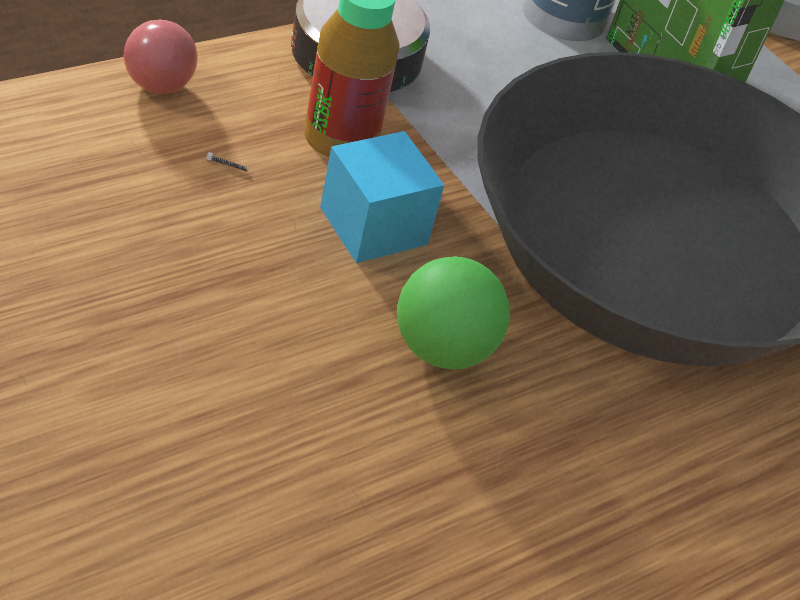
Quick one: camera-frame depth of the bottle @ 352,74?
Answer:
The bottle @ 352,74 sits about 69.7 cm away.
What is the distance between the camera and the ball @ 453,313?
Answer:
Estimated at 60.9 cm.
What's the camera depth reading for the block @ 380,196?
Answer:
66.0 cm or so.
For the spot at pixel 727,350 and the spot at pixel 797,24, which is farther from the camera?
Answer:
The more distant is the spot at pixel 797,24.
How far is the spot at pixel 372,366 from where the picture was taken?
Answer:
Estimated at 64.1 cm.
